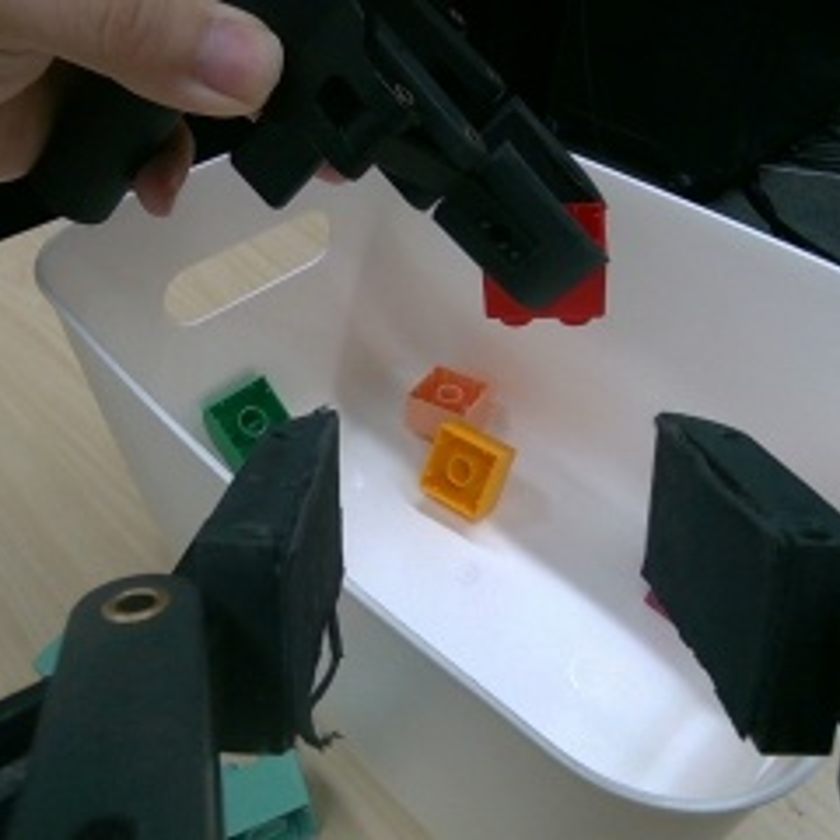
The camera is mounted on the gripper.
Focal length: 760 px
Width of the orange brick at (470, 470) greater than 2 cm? yes
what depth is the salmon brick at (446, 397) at approximately 0.368 m
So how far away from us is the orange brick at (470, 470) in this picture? approximately 0.333 m
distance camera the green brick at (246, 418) approximately 0.337 m
